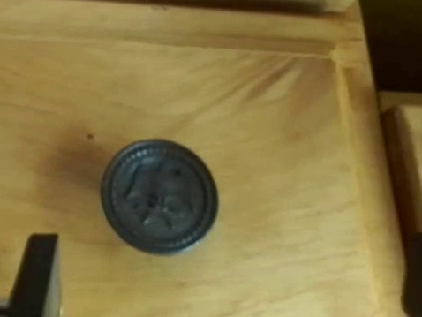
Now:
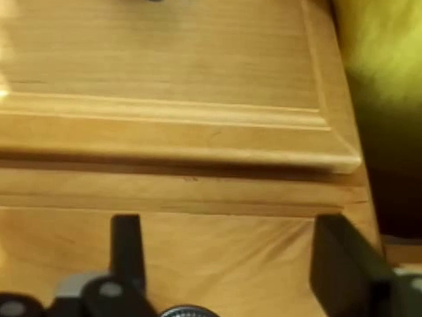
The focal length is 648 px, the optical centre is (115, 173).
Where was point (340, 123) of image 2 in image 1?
out of view
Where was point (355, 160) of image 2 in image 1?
out of view
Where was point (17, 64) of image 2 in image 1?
out of view
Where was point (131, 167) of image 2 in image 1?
out of view
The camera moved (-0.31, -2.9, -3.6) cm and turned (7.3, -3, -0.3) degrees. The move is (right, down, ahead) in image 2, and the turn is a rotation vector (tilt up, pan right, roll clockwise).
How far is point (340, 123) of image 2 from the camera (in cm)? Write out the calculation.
Match in image 1: out of view, so can't triangulate
Depth ≈ 27.3 cm
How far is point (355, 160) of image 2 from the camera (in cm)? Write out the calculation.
Match in image 1: out of view, so can't triangulate
Depth ≈ 27.1 cm
